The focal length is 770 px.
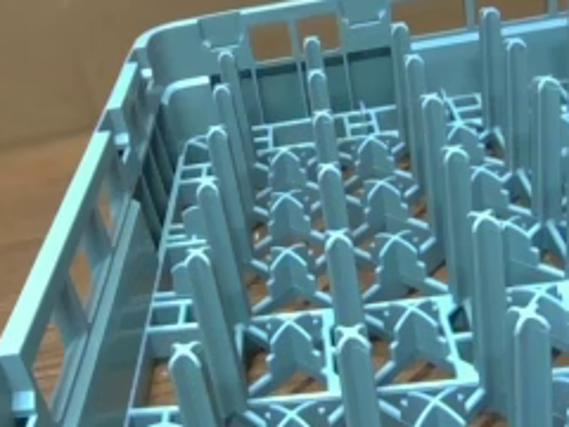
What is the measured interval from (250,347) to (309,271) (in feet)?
0.156

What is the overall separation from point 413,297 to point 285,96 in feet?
0.661

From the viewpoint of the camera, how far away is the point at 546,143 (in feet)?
1.289

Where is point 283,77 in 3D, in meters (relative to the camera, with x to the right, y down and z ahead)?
(-0.002, -0.094, 0.524)

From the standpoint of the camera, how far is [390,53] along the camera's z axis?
20.22 inches

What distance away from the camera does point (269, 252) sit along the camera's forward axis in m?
0.434

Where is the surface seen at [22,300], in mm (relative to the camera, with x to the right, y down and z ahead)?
(-91, 30, 264)

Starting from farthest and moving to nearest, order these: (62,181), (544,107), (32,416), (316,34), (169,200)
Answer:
(62,181) → (316,34) → (169,200) → (544,107) → (32,416)

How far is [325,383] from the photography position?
0.333m

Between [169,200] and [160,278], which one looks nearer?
[160,278]

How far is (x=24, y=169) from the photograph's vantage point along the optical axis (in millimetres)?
586

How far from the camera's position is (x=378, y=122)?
52.7 cm

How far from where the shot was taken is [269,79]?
525mm

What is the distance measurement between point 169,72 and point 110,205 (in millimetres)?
170

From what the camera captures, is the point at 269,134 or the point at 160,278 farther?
the point at 269,134

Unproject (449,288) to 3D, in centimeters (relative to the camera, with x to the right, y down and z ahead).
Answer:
(7.4, 3.3, 36.6)

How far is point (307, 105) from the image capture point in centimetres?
53.8

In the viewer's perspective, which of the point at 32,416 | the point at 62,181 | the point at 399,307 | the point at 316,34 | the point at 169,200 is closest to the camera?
the point at 32,416

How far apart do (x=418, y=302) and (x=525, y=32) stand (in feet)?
0.768

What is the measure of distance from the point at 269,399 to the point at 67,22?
375 mm

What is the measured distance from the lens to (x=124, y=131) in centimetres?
39.7

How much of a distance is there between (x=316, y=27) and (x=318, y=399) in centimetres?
27.7

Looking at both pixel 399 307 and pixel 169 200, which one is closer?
pixel 399 307
